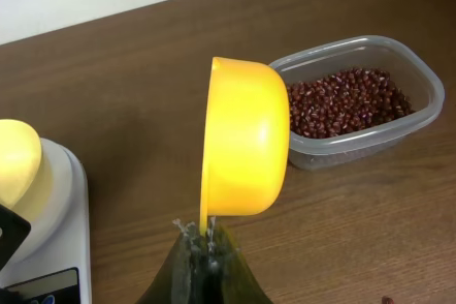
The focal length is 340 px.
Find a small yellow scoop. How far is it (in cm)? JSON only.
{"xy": [248, 123], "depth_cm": 9.3}
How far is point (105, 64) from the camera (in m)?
0.505
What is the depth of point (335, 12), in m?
0.508
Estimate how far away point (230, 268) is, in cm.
6.6
